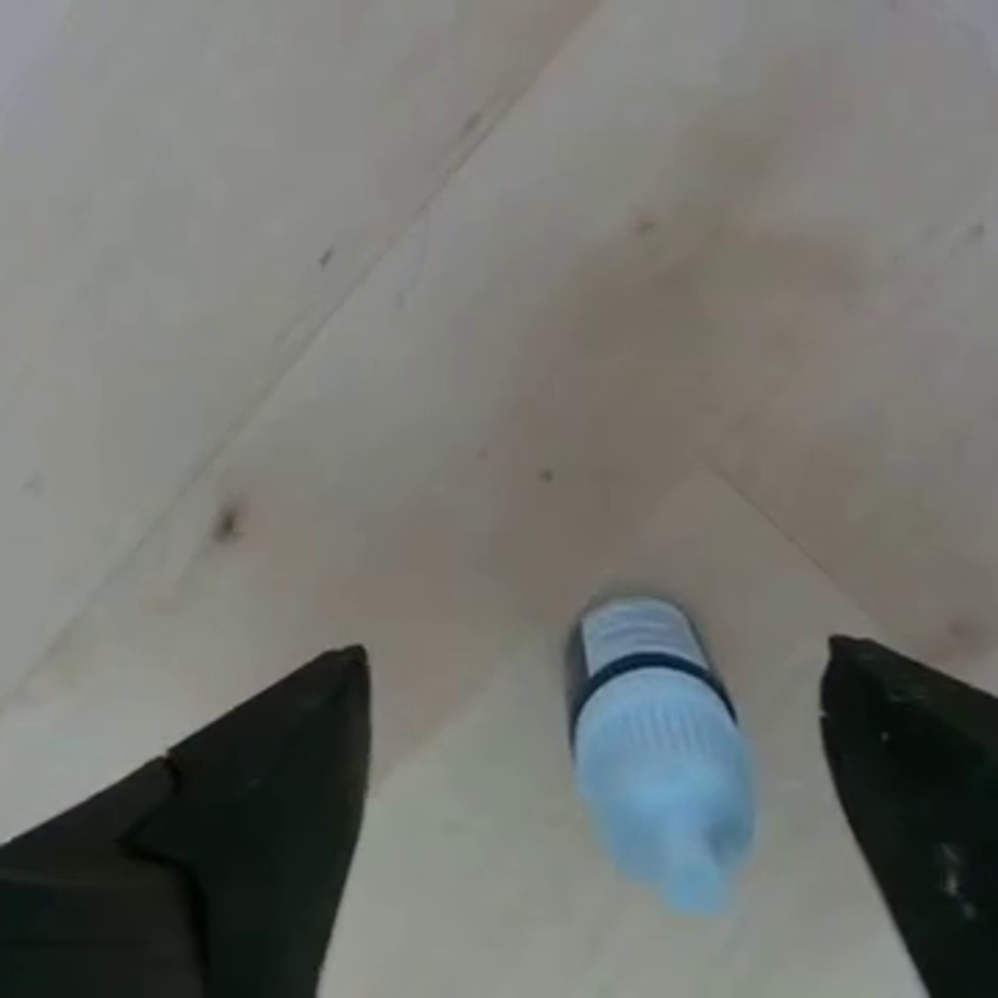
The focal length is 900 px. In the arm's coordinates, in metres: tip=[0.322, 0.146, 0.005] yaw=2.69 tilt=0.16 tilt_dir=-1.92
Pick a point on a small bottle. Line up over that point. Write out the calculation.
Small bottle: pixel (661, 760)
Where the gripper would land: (589, 664)
Offset right in the image: about 0.005 m
Offset up in the image: about -0.002 m
Image right, in the arm's axes = (cos(yaw), sin(yaw)) = (cos(2.69), sin(2.69)) = (-0.900, 0.436)
Image up, in the arm's axes = (-sin(yaw), cos(yaw)) = (-0.436, -0.900)
Move = offset right * image right + offset up * image up = 0.005 * (-0.900, 0.436) + (-0.002) * (-0.436, -0.900) = (-0.004, 0.004) m
Goal = tip + move = (0.322, 0.146) + (-0.004, 0.004) = (0.318, 0.150) m
Distance to move = sqrt((-0.004)^2 + 0.004^2) = 0.006 m
Lined up before moving (within 0.02 m)? 0.006 < 0.02, so yes
